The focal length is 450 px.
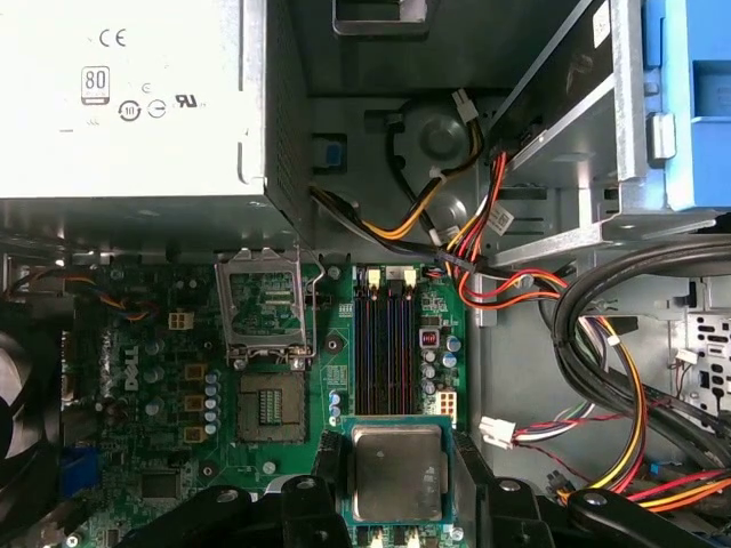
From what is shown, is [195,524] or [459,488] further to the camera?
[459,488]

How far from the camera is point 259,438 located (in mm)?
267

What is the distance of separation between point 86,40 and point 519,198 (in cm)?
23.4

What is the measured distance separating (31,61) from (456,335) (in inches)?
9.10

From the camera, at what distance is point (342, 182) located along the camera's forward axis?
286 millimetres

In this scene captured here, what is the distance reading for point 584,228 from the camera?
0.153 m

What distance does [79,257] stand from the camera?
273 millimetres

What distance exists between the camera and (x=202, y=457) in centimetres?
26.8

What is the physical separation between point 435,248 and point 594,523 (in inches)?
7.16

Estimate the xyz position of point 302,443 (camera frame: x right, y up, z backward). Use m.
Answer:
(-0.036, -0.095, -0.266)

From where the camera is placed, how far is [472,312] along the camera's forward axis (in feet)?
0.928

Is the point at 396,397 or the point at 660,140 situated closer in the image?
the point at 660,140

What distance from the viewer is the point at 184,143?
13.4 cm

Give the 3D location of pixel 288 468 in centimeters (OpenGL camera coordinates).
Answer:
(-4.5, -11.1, -26.9)

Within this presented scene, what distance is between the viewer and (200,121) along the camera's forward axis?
13.4 cm

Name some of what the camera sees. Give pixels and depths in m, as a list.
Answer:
- power supply (126, 102): 0.134 m

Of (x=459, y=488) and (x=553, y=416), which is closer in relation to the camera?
(x=459, y=488)

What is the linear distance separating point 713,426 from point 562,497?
9.6 cm
